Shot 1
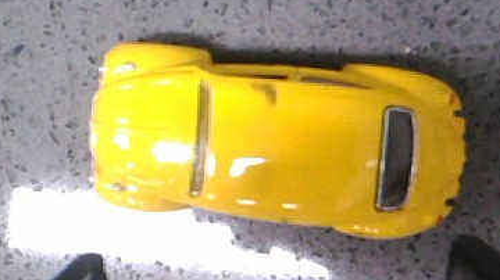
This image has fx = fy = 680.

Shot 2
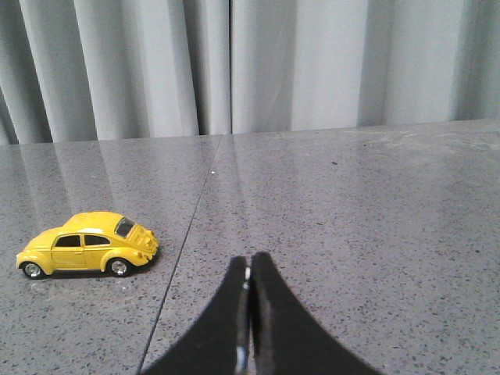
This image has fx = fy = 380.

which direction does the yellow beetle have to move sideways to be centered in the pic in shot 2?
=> right
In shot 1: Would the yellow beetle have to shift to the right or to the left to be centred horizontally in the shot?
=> left
